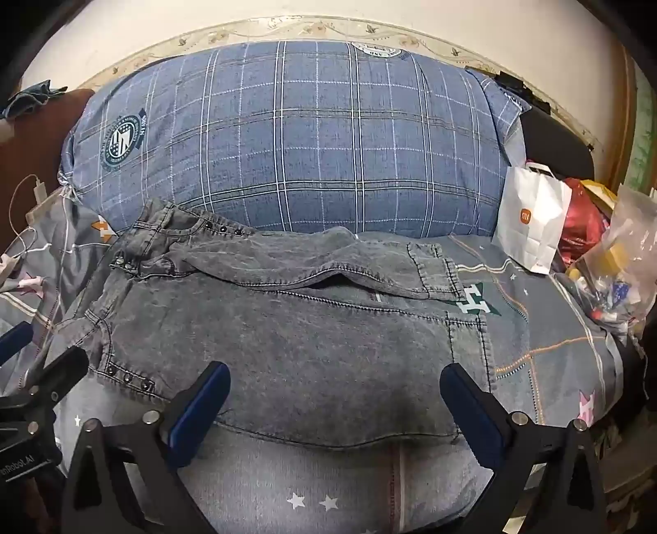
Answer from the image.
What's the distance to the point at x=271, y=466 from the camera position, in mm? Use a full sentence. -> In camera coordinates, the point at x=271, y=466 has a depth of 198mm.
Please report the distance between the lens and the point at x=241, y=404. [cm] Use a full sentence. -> Along the camera's viewing axis, the point at x=241, y=404 is 23.3cm out.
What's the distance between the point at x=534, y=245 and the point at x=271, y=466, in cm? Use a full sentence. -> The 3D distance between the point at x=534, y=245 and the point at x=271, y=466 comes to 58.9cm.
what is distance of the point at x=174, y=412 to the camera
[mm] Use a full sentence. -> The point at x=174, y=412 sits 69mm from the camera.
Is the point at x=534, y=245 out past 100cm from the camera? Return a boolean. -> False
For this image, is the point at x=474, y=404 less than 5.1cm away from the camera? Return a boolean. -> False
